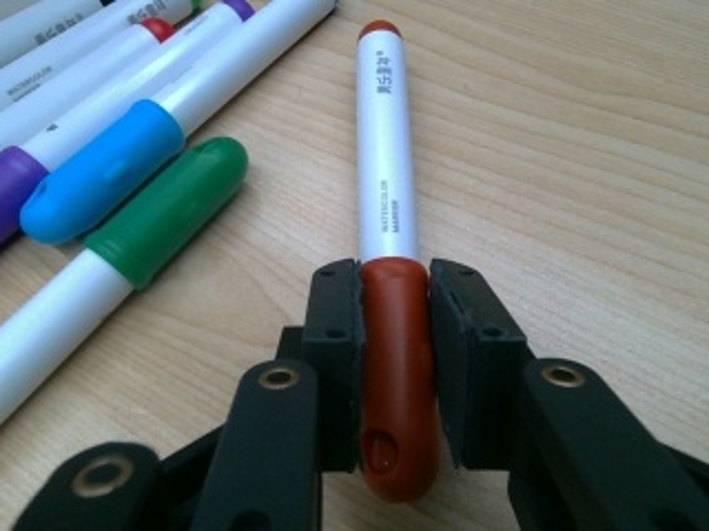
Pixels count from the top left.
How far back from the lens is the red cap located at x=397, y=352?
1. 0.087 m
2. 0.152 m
1
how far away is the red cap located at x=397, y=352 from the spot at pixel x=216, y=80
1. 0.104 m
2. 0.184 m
1
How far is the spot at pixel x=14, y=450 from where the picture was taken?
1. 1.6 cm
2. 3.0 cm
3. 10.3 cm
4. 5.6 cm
3
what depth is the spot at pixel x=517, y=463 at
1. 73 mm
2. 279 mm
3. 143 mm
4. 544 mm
1
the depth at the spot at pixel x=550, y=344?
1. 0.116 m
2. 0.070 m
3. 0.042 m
1
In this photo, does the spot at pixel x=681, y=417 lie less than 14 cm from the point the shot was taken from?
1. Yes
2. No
1
